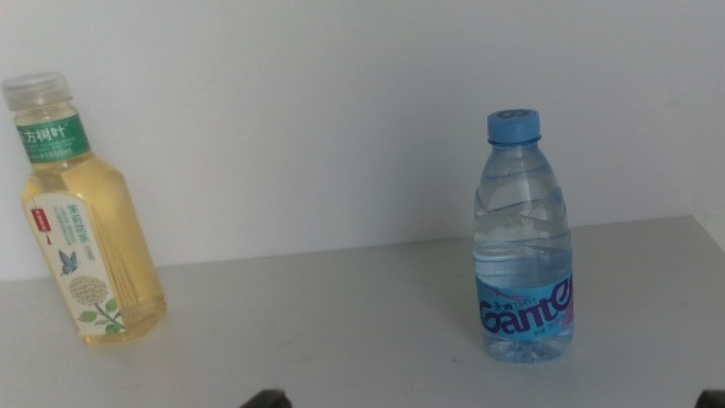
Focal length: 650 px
How far into the scene is the bottle @ 79,214, counting from the camera? 47.7 cm
Quick question, how long is the bottle @ 79,214? 20.5 cm
